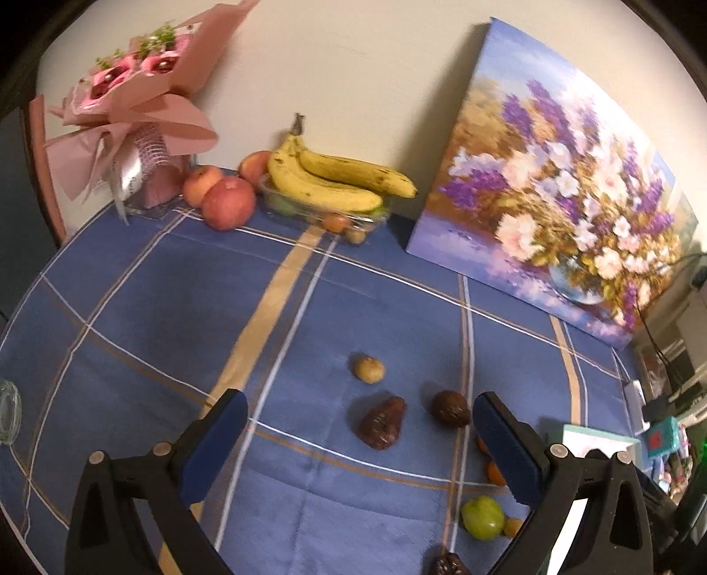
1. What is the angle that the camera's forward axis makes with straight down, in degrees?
43
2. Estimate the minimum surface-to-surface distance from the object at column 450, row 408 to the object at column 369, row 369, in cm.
5
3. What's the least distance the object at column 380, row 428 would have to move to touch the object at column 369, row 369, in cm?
2
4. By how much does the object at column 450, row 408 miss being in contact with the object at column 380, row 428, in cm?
3
